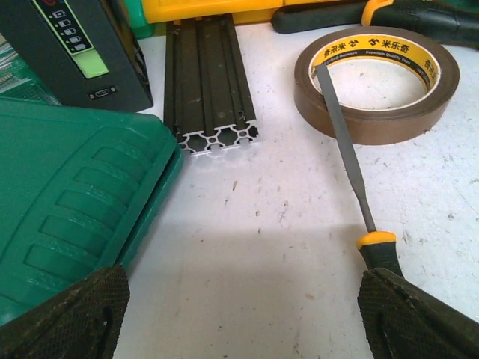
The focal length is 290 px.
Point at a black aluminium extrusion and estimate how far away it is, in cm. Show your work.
Position in the image: (208, 112)
Opposite edges: (164, 91), (245, 75)
Span in the image = sqrt((245 - 164)^2 + (91 - 75)^2) = 83 px
Actual span ≈ 5.8 cm
Depth = focal length * actual span / span in the image = 290 * 5.8 / 83 = 20.3 cm
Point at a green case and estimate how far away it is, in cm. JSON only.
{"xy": [88, 175], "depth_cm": 13.4}
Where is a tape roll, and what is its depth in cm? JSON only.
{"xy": [403, 48], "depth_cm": 20.3}
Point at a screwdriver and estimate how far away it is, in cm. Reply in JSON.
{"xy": [376, 247], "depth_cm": 12.9}
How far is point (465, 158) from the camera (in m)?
0.165
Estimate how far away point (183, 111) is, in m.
0.191
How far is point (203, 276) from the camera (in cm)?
14.8
